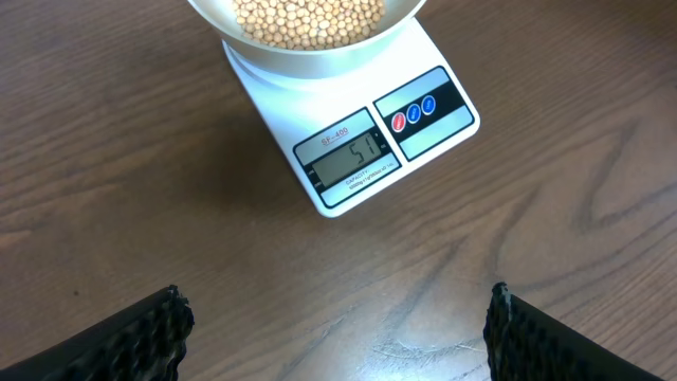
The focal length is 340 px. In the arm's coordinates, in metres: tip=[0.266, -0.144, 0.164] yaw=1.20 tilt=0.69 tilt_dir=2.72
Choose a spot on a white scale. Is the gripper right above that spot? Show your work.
White scale: pixel (363, 123)
Spot straight below the gripper: (329, 287)
Offset right in the picture ~ 0.024 m
Offset up in the picture ~ 0.125 m
Picture right, in the arm's axes = (cos(yaw), sin(yaw)) = (cos(1.20), sin(1.20)) = (0.362, 0.932)
Picture up, in the arm's axes = (-sin(yaw), cos(yaw)) = (-0.932, 0.362)
Move = offset right * picture right + offset up * picture up = 0.024 * (0.362, 0.932) + 0.125 * (-0.932, 0.362) = (-0.108, 0.068) m
Goal = tip + move = (0.266, -0.144) + (-0.108, 0.068) = (0.158, -0.076) m
Distance to move = sqrt((-0.108)**2 + 0.068**2) = 0.128 m
Lined up (within 0.02 m)? 0.128 >= 0.02, so no
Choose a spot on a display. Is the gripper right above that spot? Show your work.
Display: pixel (361, 151)
Spot straight below the gripper: (329, 287)
Offset right in the picture ~ 0.023 m
Offset up in the picture ~ 0.103 m
Picture right, in the arm's axes = (cos(yaw), sin(yaw)) = (cos(1.20), sin(1.20)) = (0.362, 0.932)
Picture up, in the arm's axes = (-sin(yaw), cos(yaw)) = (-0.932, 0.362)
Move = offset right * picture right + offset up * picture up = 0.023 * (0.362, 0.932) + 0.103 * (-0.932, 0.362) = (-0.088, 0.059) m
Goal = tip + move = (0.266, -0.144) + (-0.088, 0.059) = (0.178, -0.085) m
Distance to move = sqrt((-0.088)**2 + 0.059**2) = 0.106 m
Lined up (within 0.02 m)? 0.106 >= 0.02, so no
